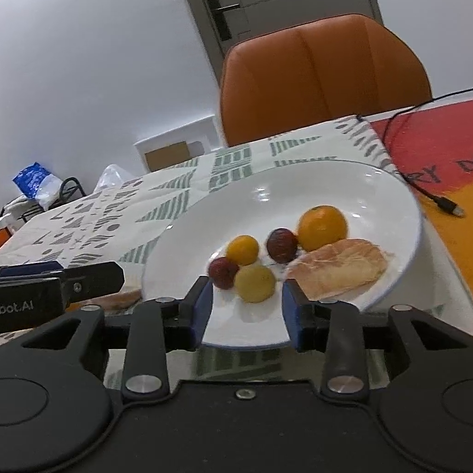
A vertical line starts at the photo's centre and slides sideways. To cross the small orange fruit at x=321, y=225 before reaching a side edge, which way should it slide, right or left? right
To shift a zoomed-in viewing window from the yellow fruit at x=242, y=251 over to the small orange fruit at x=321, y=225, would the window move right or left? right
